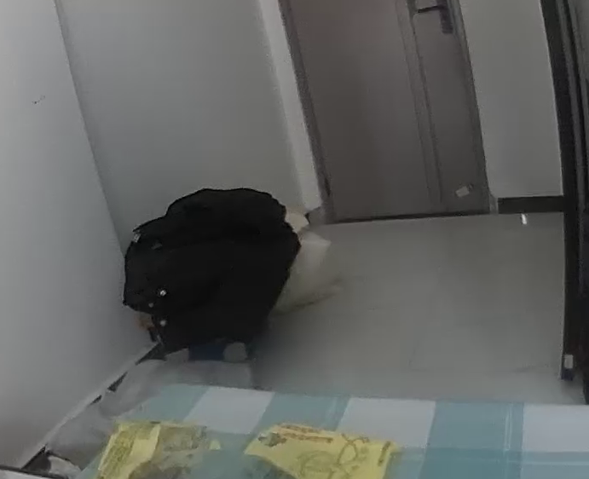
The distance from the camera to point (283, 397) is 0.45m.
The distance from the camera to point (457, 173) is 2.43m.
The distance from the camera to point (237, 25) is 2.20m.
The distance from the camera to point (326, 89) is 2.54m.
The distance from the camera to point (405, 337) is 1.40m.
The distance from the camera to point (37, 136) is 1.17m.
